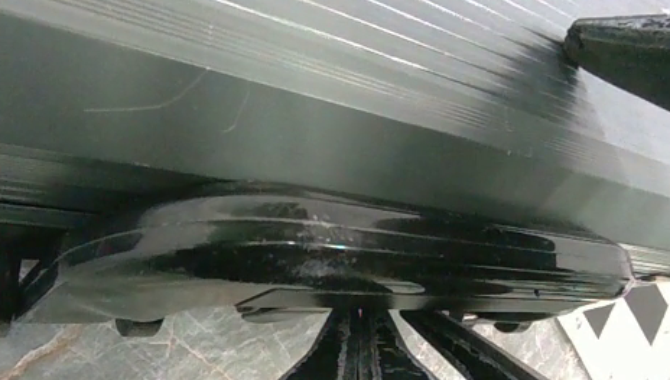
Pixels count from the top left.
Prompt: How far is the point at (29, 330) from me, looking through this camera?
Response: Approximately 6.0 inches

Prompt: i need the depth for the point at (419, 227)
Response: Approximately 4.1 inches

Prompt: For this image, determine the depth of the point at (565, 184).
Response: Approximately 5.2 inches

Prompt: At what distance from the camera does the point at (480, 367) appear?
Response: Approximately 4.3 inches

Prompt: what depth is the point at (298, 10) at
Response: Approximately 3.9 inches

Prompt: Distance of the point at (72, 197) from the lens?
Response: Approximately 3.6 inches

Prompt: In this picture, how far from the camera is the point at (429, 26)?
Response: Approximately 4.6 inches

